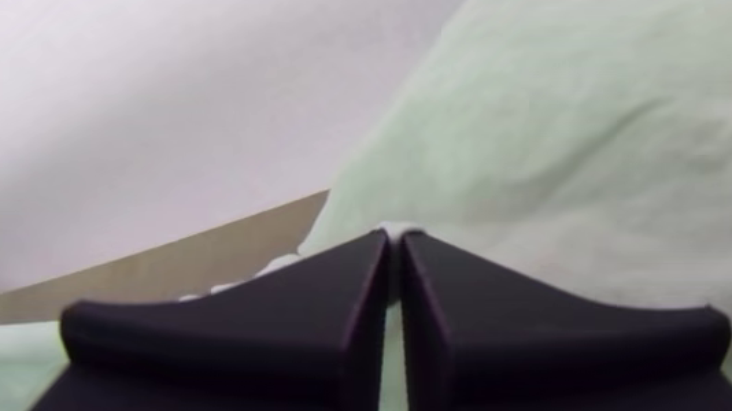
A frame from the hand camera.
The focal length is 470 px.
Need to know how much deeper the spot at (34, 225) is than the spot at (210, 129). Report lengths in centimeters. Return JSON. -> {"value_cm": 8.0}
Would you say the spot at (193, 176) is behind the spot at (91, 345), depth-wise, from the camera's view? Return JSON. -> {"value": true}
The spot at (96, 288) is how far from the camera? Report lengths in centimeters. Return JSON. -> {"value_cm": 38.6}
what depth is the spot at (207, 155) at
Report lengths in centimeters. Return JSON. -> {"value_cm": 36.2}
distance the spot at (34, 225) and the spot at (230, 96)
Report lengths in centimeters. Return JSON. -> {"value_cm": 30.3}
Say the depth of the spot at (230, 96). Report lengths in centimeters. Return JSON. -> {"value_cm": 32.0}
